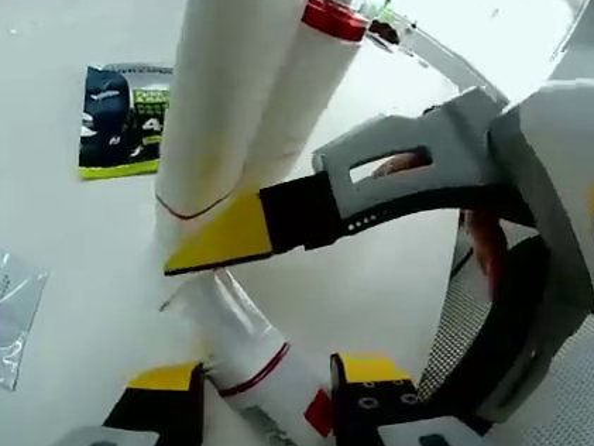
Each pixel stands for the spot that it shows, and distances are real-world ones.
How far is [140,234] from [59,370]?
8.4 centimetres

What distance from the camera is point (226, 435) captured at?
0.104m

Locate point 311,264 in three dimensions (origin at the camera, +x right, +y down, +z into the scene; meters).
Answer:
(0.009, 0.026, 0.183)

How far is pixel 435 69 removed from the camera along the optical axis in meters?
1.442

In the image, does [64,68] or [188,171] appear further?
[64,68]

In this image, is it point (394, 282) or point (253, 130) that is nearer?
point (253, 130)

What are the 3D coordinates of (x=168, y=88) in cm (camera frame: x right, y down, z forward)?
(-11.1, -12.0, 22.7)

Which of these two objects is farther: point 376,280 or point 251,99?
point 376,280

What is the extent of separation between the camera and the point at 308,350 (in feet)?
0.485

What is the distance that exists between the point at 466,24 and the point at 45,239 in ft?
8.173

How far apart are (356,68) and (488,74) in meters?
1.931

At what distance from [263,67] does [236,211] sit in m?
0.049

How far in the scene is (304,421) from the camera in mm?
91

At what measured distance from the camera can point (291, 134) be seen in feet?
0.466

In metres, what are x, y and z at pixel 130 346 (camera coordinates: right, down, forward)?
(-0.072, 0.056, 0.109)

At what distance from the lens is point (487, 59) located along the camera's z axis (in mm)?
1631

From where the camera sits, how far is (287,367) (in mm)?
98

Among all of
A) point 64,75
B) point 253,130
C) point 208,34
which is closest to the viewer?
point 208,34

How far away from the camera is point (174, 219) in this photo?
0.127 m

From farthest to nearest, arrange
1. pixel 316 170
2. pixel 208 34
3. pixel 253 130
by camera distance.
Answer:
pixel 253 130 → pixel 316 170 → pixel 208 34

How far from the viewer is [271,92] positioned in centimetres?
11.8

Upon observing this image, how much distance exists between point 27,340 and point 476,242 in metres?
0.215

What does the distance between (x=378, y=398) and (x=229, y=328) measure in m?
0.058
